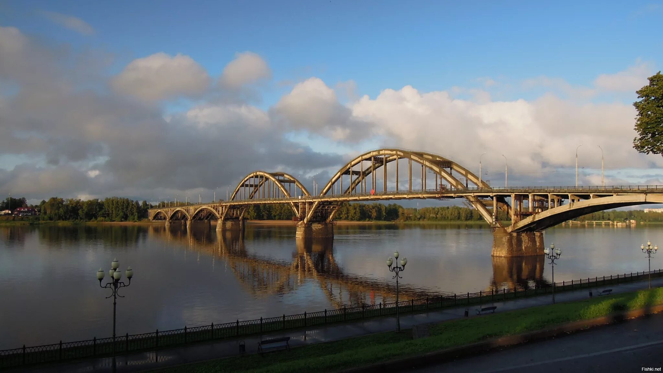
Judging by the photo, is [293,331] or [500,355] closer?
[500,355]

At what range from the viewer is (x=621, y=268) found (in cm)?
4881

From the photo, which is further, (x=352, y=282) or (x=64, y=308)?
(x=352, y=282)

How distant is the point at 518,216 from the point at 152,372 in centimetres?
5139

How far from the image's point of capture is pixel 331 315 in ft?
70.3

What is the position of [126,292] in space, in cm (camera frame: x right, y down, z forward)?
(-1647, 854, 3469)

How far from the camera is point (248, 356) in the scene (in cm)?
1535

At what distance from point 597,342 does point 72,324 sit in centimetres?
2617

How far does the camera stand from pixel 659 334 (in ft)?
51.3

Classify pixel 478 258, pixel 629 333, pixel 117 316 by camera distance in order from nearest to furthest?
pixel 629 333 < pixel 117 316 < pixel 478 258

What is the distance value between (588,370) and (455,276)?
31.3 metres

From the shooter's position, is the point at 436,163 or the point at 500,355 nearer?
the point at 500,355

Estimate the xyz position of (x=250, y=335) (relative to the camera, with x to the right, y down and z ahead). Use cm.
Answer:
(-352, 644, 1869)

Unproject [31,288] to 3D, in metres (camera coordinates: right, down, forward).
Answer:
(-25.13, 8.50, 36.19)

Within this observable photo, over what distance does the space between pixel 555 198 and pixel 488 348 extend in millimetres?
44644

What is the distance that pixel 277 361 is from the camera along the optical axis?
47.7ft

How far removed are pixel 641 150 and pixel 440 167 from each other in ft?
130

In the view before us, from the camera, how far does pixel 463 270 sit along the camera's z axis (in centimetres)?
4700

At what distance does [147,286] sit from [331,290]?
53.2 ft

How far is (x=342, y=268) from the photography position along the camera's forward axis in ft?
166

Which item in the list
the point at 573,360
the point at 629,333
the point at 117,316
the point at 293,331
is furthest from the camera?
the point at 117,316

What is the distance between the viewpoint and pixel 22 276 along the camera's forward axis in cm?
4212

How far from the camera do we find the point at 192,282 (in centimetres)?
3975
